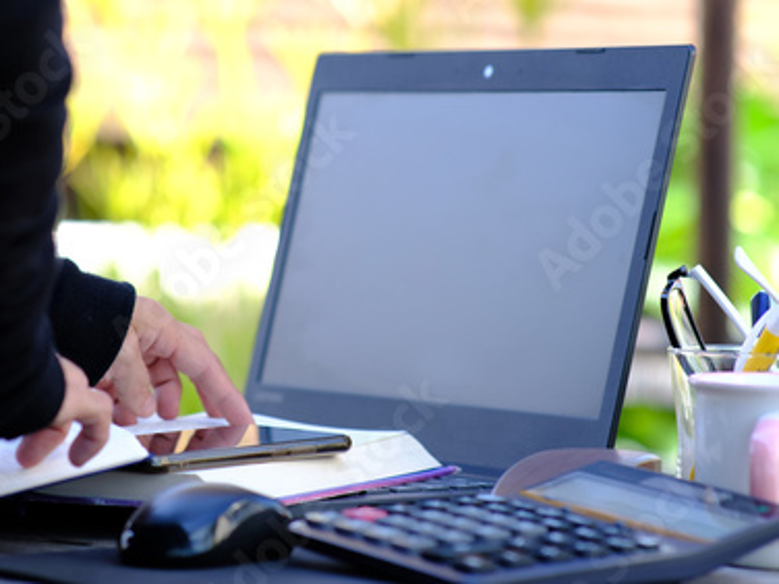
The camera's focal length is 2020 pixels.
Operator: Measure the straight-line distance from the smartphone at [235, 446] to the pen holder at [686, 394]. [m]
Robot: Straight line: 0.3 m.
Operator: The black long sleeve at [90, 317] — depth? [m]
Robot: 1.3 m or so.
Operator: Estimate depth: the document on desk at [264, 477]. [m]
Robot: It's roughly 1.2 m from the lens.
